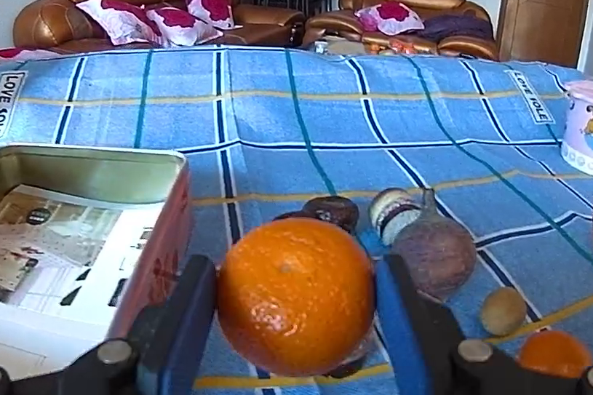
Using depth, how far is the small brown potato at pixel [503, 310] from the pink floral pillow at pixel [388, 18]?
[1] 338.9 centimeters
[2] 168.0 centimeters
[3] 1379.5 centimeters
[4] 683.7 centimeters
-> [1] 338.9 centimeters
